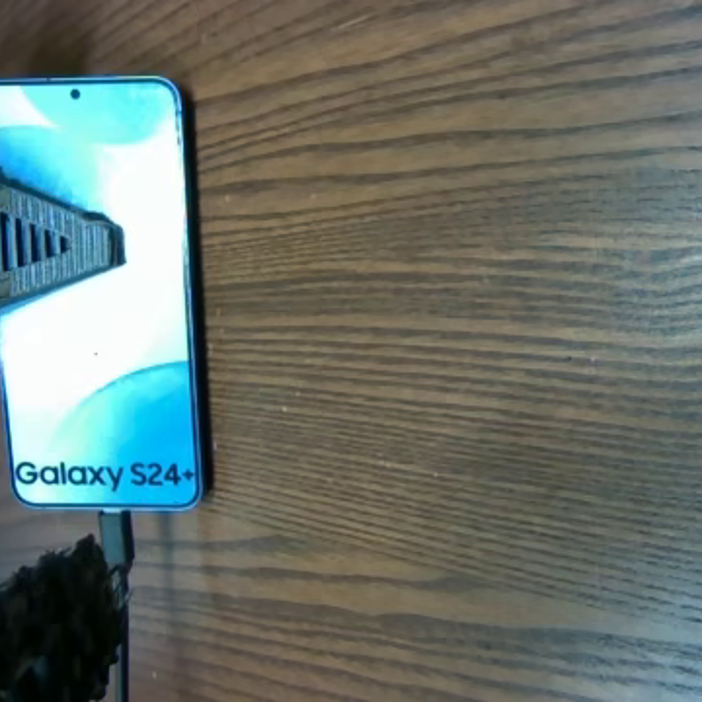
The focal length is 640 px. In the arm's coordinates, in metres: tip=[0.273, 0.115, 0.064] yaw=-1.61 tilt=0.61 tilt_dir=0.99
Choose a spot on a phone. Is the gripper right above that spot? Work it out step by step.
Phone: at (80, 135)
Where the gripper would land: (597, 454)
Gap right in the image ≈ -0.187 m
Gap up in the image ≈ 0.094 m
Image right, in the arm's axes = (cos(yaw), sin(yaw)) = (cos(-1.61), sin(-1.61)) = (-0.039, -0.999)
Image up, in the arm's axes = (-sin(yaw), cos(yaw)) = (0.999, -0.039)
Move = gap right · image right + gap up · image up = -0.187 · (-0.039, -0.999) + 0.094 · (0.999, -0.039) = (0.101, 0.183) m
Goal = tip + move = (0.273, 0.115) + (0.101, 0.183) = (0.374, 0.298) m
Length of the move = √(0.101² + 0.183²) = 0.209 m
Lined up (within 0.02 m)? 0.209 ≥ 0.02, so no
